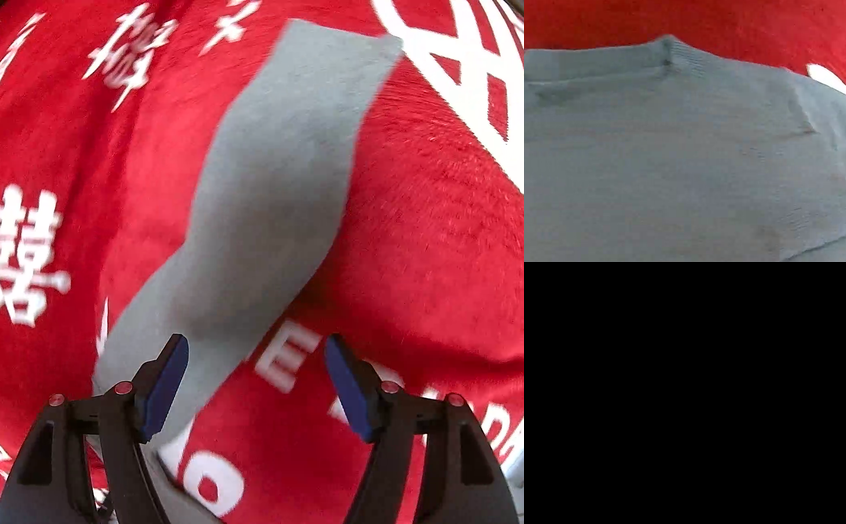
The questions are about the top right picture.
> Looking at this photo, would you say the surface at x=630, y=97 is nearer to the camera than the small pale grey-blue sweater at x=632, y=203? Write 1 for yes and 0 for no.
0
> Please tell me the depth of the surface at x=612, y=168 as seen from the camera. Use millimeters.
Roughly 174 millimeters from the viewpoint.
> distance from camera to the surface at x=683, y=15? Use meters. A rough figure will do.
The surface at x=683, y=15 sits about 0.25 meters away.
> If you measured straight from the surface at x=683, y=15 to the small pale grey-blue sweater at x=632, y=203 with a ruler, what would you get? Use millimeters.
The distance is about 175 millimeters.
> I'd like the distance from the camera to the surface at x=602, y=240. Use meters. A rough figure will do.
Looks like 0.15 meters.
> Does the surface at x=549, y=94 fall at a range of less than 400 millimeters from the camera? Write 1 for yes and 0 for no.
1
